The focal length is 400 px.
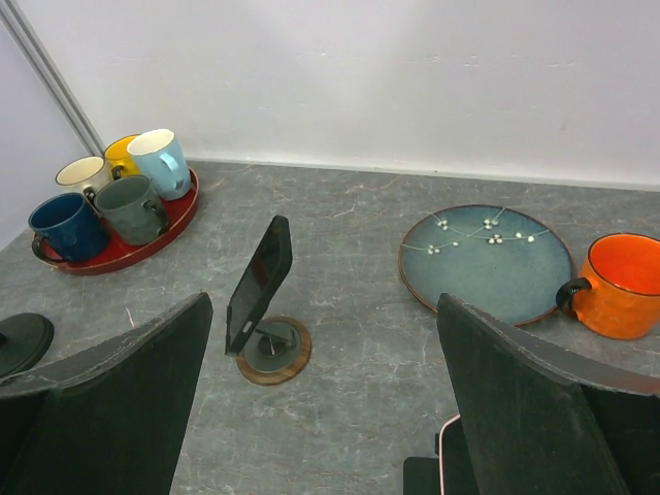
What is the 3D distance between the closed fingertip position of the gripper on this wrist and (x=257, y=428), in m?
0.34

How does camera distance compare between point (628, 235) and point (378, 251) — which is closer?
point (628, 235)

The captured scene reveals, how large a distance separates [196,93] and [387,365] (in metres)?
0.62

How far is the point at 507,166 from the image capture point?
0.68 metres

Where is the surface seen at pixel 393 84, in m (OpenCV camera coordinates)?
(0.104, -0.263, 0.641)

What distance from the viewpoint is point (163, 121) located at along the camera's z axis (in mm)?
851

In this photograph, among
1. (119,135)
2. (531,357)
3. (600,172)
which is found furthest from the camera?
(119,135)

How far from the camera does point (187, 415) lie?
0.13m

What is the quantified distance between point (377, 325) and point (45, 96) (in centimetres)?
85.5

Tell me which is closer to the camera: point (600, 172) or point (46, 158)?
point (600, 172)

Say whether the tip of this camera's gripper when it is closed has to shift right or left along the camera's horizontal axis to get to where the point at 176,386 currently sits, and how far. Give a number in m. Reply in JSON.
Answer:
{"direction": "left", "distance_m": 0.042}

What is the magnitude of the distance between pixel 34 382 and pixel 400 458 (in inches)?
15.22

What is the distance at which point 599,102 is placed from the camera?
1.857 feet

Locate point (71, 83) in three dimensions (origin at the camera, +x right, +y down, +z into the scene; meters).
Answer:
(-0.552, -0.356, 0.858)

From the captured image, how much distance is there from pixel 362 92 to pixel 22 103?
68.9 centimetres

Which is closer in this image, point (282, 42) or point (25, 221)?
point (282, 42)

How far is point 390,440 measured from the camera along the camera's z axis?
0.40 metres

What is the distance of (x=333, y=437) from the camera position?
1.362 feet

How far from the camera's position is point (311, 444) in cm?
41.3

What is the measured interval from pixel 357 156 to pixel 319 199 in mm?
131

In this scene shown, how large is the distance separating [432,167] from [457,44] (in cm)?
20.9

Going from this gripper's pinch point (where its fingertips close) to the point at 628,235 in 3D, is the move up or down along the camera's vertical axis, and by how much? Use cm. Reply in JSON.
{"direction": "up", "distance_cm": 3.5}

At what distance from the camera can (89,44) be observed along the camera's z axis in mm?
772

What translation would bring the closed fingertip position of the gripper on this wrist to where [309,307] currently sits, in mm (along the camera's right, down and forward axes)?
(-22, 58, 387)

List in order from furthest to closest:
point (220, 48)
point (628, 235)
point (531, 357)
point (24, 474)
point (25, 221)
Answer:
1. point (25, 221)
2. point (220, 48)
3. point (628, 235)
4. point (531, 357)
5. point (24, 474)

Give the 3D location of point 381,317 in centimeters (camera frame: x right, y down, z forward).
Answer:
(6.7, 8.6, 50.9)

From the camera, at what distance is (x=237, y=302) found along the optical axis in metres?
0.44
